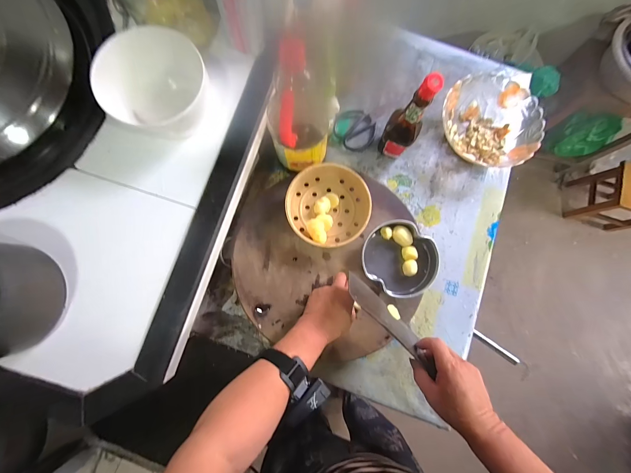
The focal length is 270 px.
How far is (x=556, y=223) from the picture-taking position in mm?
1398

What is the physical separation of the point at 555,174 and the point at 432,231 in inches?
53.34

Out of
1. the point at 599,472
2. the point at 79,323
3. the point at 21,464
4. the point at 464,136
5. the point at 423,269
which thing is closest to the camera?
the point at 79,323

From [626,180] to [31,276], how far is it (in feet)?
6.727

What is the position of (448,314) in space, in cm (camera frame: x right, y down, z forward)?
(28.7, 16.7, 58.2)

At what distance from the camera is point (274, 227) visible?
537 millimetres

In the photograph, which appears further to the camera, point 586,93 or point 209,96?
point 586,93

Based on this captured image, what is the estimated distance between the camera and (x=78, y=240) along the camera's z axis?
42.0cm

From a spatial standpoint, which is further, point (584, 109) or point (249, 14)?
point (584, 109)

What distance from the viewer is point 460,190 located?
62.9cm

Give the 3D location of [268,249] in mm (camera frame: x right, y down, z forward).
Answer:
(-92, 27, 537)

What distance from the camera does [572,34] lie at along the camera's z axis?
102.8 cm

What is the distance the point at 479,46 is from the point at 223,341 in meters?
1.409

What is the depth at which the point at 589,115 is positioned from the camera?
3.514 feet

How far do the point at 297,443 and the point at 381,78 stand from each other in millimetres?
859

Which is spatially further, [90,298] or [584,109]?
[584,109]

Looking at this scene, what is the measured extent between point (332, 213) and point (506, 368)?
4.715 feet

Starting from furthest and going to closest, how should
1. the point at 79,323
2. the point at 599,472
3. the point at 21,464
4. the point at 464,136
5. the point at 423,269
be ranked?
the point at 599,472, the point at 21,464, the point at 464,136, the point at 423,269, the point at 79,323

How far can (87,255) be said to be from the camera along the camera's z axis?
0.420 metres

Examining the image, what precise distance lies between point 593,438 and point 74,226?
2161mm

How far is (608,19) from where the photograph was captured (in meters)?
0.934

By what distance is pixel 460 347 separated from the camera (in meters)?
0.566

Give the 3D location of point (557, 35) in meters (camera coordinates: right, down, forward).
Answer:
(0.933, -0.777, 1.045)
